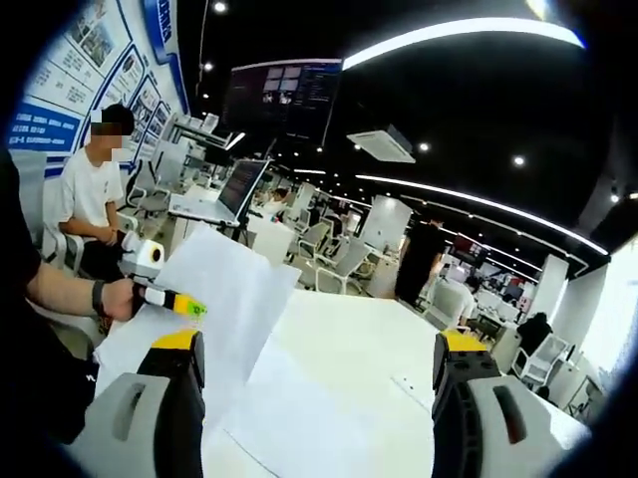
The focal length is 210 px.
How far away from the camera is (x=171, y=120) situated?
3.056 meters

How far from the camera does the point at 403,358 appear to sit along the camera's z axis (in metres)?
0.516

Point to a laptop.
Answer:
(224, 194)

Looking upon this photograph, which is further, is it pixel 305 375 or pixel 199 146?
pixel 199 146

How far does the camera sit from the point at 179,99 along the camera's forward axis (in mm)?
2796

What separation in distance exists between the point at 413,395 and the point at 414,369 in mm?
127

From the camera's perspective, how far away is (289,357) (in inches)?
14.90

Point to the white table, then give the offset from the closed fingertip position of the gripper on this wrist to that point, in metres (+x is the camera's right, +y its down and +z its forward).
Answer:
(389, 330), offset (0.246, 0.270, 0.563)

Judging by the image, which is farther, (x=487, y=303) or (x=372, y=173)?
(x=372, y=173)

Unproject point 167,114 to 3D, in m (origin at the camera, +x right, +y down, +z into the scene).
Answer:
(-2.870, -2.428, 2.637)

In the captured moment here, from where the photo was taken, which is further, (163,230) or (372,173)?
(372,173)

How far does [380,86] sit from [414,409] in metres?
3.051

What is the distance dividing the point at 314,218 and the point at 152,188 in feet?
11.543

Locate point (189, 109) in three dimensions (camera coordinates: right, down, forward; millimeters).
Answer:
(-3194, -3285, 3672)

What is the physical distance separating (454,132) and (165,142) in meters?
5.160

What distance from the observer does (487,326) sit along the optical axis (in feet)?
7.347

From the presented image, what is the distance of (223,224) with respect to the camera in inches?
26.08

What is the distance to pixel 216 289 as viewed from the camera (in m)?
0.284

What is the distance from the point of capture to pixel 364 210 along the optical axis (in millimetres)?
5409

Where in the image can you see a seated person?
[90, 199]
